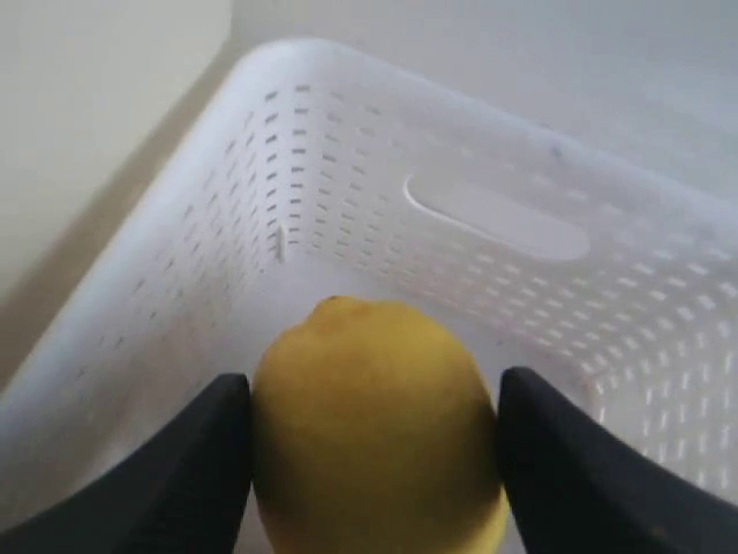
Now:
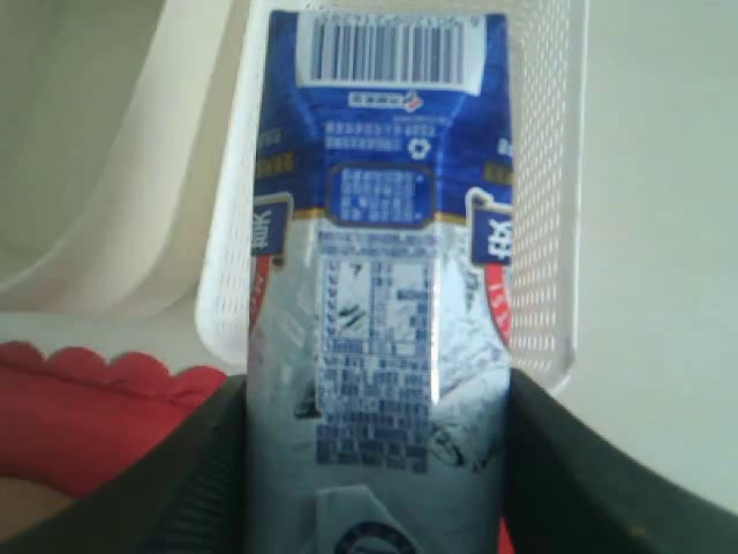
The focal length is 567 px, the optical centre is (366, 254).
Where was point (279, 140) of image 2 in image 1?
moved
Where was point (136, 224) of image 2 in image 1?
out of view
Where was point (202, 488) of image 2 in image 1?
on the gripper
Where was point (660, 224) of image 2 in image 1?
out of view
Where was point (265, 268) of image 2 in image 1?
out of view
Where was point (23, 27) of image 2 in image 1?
out of view
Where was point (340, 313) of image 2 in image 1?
out of view
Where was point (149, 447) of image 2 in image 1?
out of view
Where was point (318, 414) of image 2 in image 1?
moved
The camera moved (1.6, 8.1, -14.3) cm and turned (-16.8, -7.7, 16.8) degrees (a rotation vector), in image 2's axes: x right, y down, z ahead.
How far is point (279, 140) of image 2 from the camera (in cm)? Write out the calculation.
In image 1: it moved, so can't triangulate
Depth ~ 9.8 cm
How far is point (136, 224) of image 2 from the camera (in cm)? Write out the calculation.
In image 1: out of view, so can't triangulate
Depth ~ 21.0 cm
